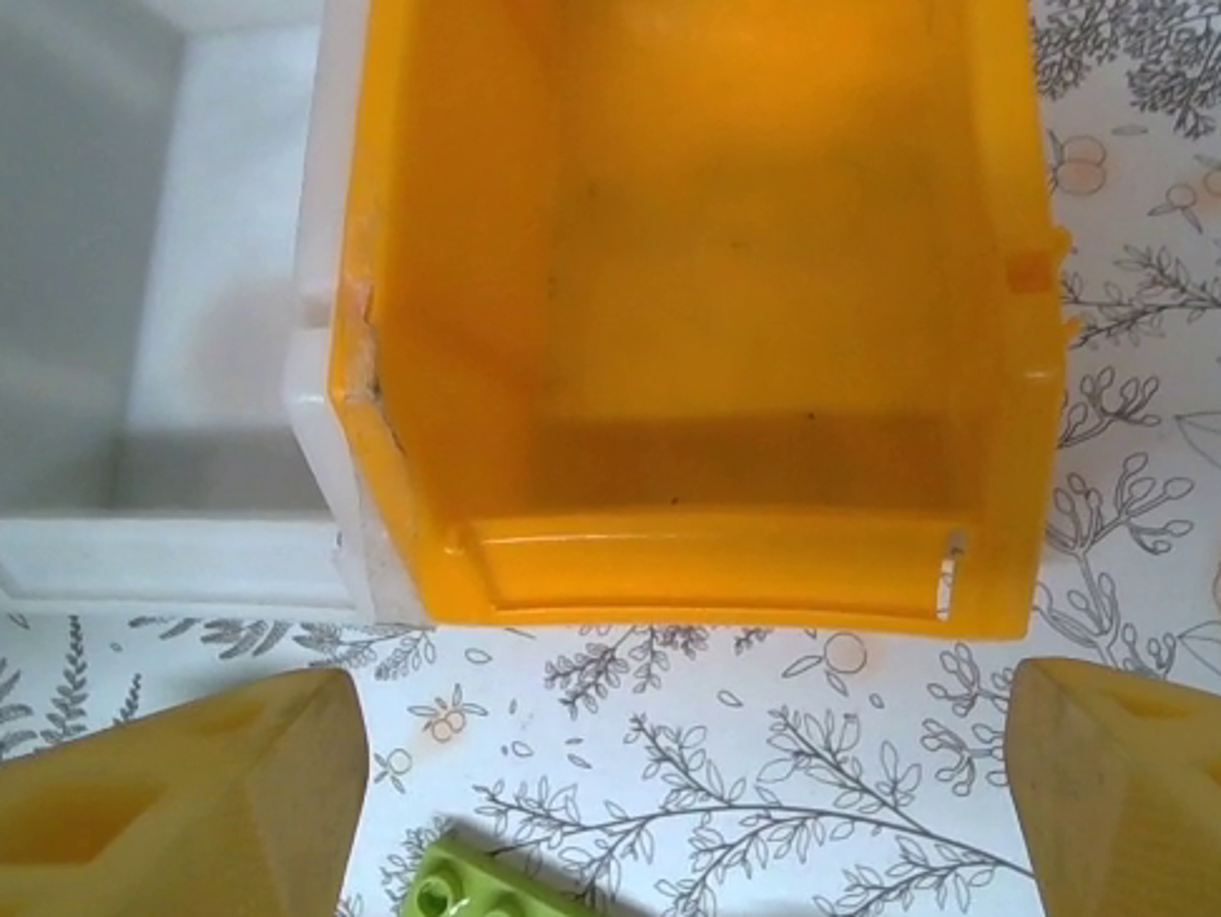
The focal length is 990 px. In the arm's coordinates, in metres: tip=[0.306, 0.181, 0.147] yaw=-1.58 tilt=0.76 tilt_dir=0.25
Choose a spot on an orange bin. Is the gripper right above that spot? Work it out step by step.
Orange bin: pixel (692, 574)
Going straight down, the gripper lands at: (820, 664)
Offset right in the image ≈ -0.020 m
Offset up in the image ≈ 0.019 m
Image right, in the arm's axes = (cos(yaw), sin(yaw)) = (cos(-1.58), sin(-1.58)) = (-0.009, -1.000)
Image up, in the arm's axes = (-sin(yaw), cos(yaw)) = (1.000, -0.009)
Move = offset right × image right + offset up × image up = -0.020 × (-0.009, -1.000) + 0.019 × (1.000, -0.009) = (0.019, 0.020) m
Target = tip + move = (0.306, 0.181) + (0.019, 0.020) = (0.325, 0.201) m
Length of the move = √(0.019² + 0.020²) = 0.028 m
Lined up (within 0.02 m)? 0.028 ≥ 0.02, so no
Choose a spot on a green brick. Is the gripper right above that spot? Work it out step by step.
Green brick: pixel (491, 903)
Going straight down, the gripper lands at: (820, 664)
Offset right in the image ≈ -0.073 m
Offset up in the image ≈ -0.048 m
Image right, in the arm's axes = (cos(yaw), sin(yaw)) = (cos(-1.58), sin(-1.58)) = (-0.009, -1.000)
Image up, in the arm's axes = (-sin(yaw), cos(yaw)) = (1.000, -0.009)
Move = offset right × image right + offset up × image up = -0.073 × (-0.009, -1.000) + (-0.048) × (1.000, -0.009) = (-0.047, 0.073) m
Target = tip + move = (0.306, 0.181) + (-0.047, 0.073) = (0.259, 0.254) m
Length of the move = √((-0.047)² + 0.073²) = 0.087 m
Lined up (within 0.02 m)? 0.087 ≥ 0.02, so no
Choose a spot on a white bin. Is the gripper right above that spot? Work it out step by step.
White bin: pixel (114, 234)
Going straight down, the gripper lands at: (820, 664)
Offset right in the image ≈ -0.182 m
Offset up in the image ≈ 0.113 m
Image right, in the arm's axes = (cos(yaw), sin(yaw)) = (cos(-1.58), sin(-1.58)) = (-0.009, -1.000)
Image up, in the arm's axes = (-sin(yaw), cos(yaw)) = (1.000, -0.009)
Move = offset right × image right + offset up × image up = -0.182 × (-0.009, -1.000) + 0.113 × (1.000, -0.009) = (0.115, 0.181) m
Target = tip + move = (0.306, 0.181) + (0.115, 0.181) = (0.421, 0.362) m
Length of the move = √(0.115² + 0.181²) = 0.214 m
Lined up (within 0.02 m)? 0.214 ≥ 0.02, so no
